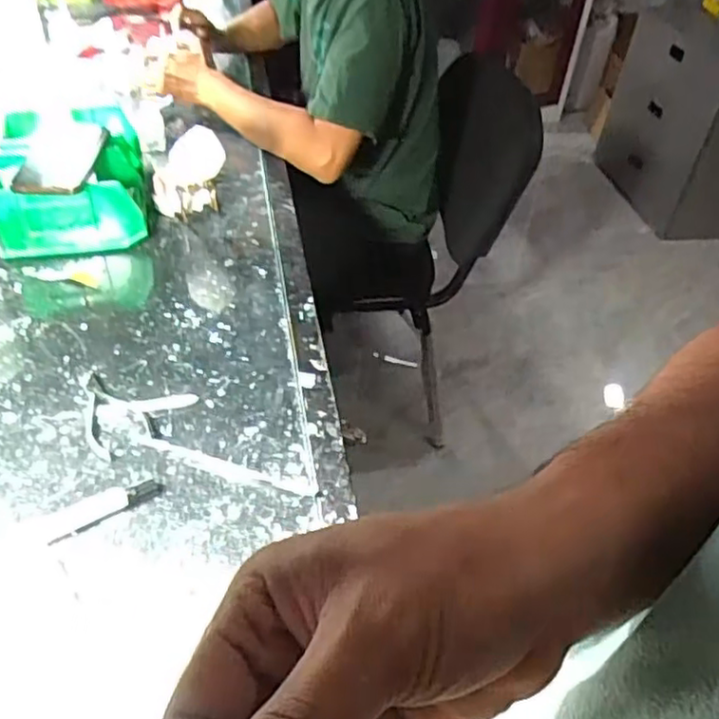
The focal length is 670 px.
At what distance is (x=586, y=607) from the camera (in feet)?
0.70

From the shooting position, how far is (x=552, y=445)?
1.54 metres

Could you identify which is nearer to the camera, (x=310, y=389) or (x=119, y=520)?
(x=119, y=520)

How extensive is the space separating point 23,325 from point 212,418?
0.802 ft

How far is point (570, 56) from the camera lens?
2465mm

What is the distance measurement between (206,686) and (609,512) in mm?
127

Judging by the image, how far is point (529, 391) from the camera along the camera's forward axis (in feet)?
5.53

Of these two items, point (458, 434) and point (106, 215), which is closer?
point (106, 215)

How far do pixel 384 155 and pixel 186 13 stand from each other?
0.41 meters

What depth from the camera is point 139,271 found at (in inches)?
30.38

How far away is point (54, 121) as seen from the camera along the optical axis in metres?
1.16

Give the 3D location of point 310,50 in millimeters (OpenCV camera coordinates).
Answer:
(-83, -518, 1131)

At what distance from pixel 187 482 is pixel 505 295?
4.871ft

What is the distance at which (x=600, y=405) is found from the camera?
5.361 ft

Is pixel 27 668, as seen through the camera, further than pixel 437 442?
No

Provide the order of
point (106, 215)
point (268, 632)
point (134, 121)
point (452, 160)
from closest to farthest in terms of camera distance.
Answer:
1. point (268, 632)
2. point (106, 215)
3. point (134, 121)
4. point (452, 160)

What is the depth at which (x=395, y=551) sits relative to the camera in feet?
0.59

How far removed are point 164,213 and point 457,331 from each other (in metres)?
1.08

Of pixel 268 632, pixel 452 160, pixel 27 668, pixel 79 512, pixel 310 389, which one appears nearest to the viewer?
pixel 268 632

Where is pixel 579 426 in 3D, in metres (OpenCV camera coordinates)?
(0.517, 0.159, 1.584)

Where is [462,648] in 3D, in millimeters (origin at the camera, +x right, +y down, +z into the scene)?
(26, 73, 170)

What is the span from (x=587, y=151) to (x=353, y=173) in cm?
158.3

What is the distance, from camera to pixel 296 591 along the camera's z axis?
184 millimetres
